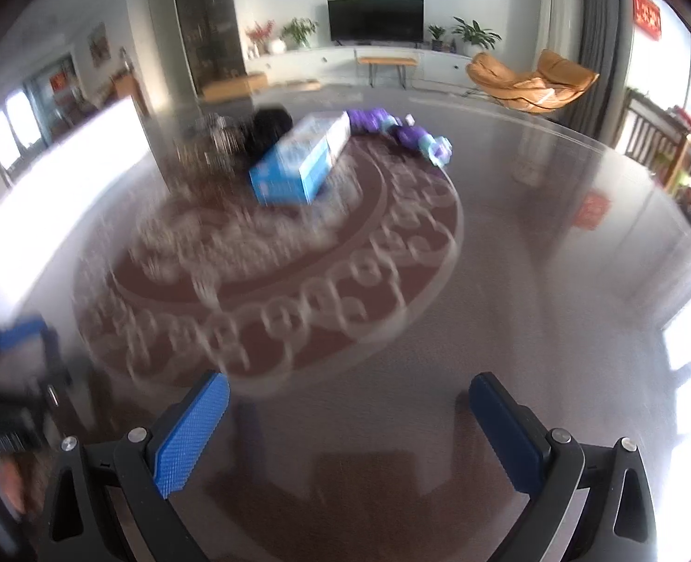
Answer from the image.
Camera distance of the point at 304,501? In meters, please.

0.088m

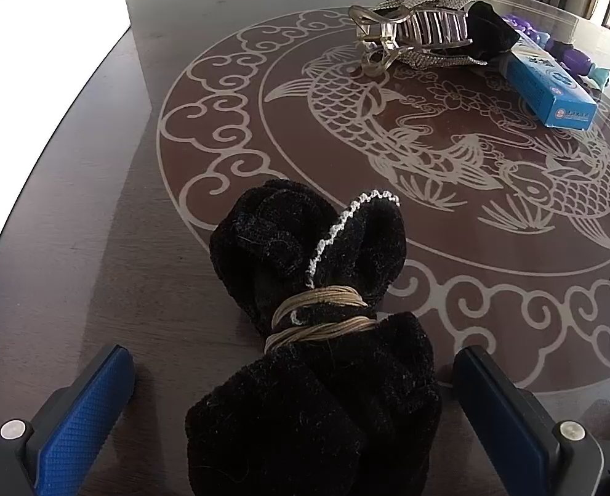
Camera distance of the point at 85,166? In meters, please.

0.169m

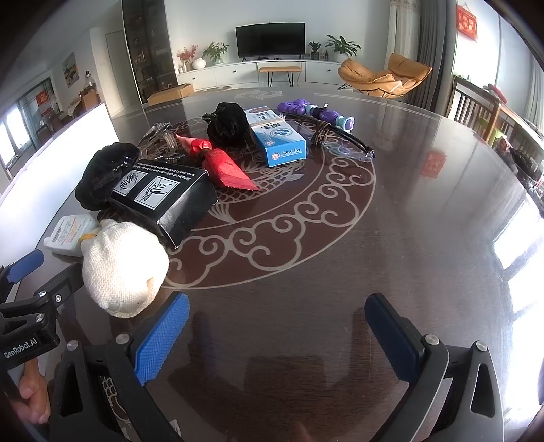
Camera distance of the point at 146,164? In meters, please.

0.167m

